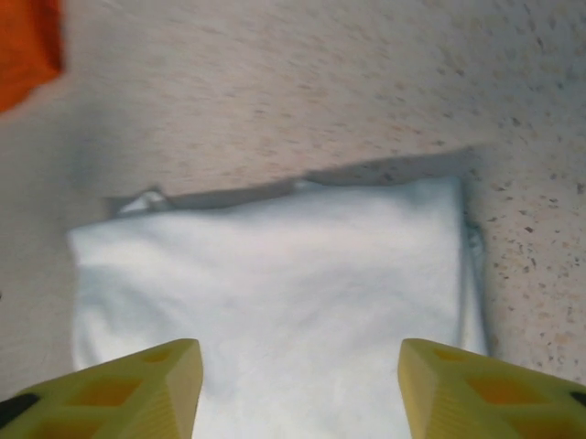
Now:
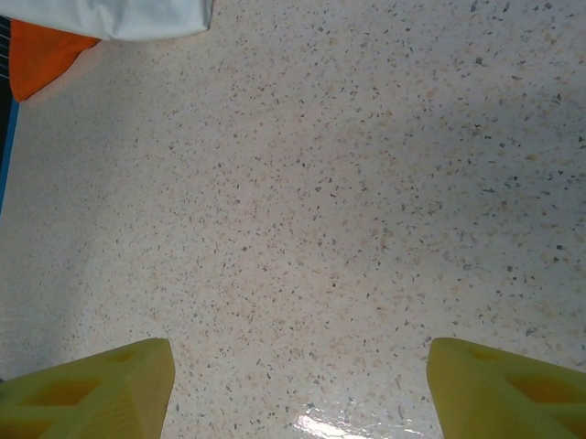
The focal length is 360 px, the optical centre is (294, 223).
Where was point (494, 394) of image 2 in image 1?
on the gripper
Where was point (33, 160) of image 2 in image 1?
[6, 205]
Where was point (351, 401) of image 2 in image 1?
out of view
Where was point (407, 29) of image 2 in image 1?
[529, 231]
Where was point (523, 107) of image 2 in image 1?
out of view
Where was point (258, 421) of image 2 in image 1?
out of view
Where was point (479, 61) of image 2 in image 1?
out of view
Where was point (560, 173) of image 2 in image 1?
out of view
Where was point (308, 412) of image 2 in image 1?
out of view
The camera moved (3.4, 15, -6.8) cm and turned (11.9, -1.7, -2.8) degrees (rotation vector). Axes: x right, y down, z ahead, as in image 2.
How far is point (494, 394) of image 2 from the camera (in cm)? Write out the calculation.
Same point in image 1: it moves with the camera, so can't triangulate
Depth by eye ~ 6.4 cm
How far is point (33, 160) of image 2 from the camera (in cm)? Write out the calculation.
Same point in image 1: (6, 205)
Lens distortion: small
With the camera's turn undone = (6, 205) rotated by (-11.9, 1.7, 2.8) degrees = (21, 266)
Parallax in y = 266 - 160 = 106 px
Pixels from centre = 266 - 223 = 43 px
Depth = (focal length * move down - pixels from centre * move ahead) / parallax = (360 * 15 - 43 * (-6.8)) / 106 = (5400 - (-292.4)) / 106 = 5692.4 / 106 = 53.7 cm
